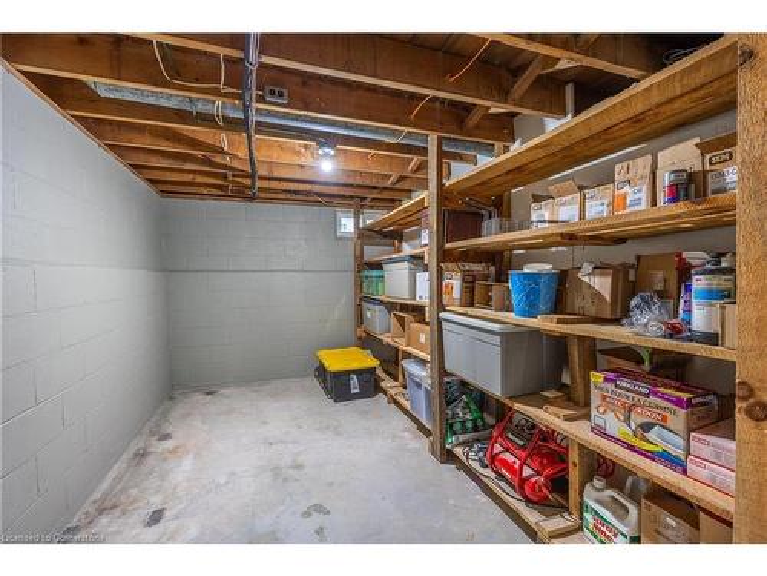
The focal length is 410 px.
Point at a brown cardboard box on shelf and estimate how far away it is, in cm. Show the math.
Location: (680, 163)
Opposite edges: (658, 205), (697, 139)
Span in pixels = √((697 − 658)² + (205 − 139)²) = 77 px
Real span ≈ 23.0 cm
Distance = focal length × real span ÷ span in pixels = 410 × 23.0 ÷ 77 = 122.5 cm
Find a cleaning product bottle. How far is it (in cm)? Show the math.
Location: (609, 515)
Opposite edges: (586, 484), (629, 542)
Span in pixels = √((629 − 586)² + (542 − 484)²) = 72 px
Real span ≈ 25.9 cm
Distance = focal length × real span ÷ span in pixels = 410 × 25.9 ÷ 72 = 147.5 cm
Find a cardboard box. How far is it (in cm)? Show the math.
Location: (649, 413)
Opposite edges: (591, 397), (712, 423)
Span in pixels = √((712 − 591)² + (423 − 397)²) = 124 px
Real span ≈ 39.5 cm
Distance = focal length × real span ÷ span in pixels = 410 × 39.5 ÷ 124 = 130.6 cm
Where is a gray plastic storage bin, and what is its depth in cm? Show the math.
Location: (500, 355)
Opposite edges: (442, 338), (560, 372)
Span in pixels = √((560 − 442)² + (372 − 338)²) = 123 px
Real span ≈ 55.8 cm
Distance = focal length × real span ÷ span in pixels = 410 × 55.8 ÷ 123 = 186.0 cm
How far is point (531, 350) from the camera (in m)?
1.850
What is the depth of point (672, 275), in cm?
140.6
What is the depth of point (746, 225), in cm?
96.5
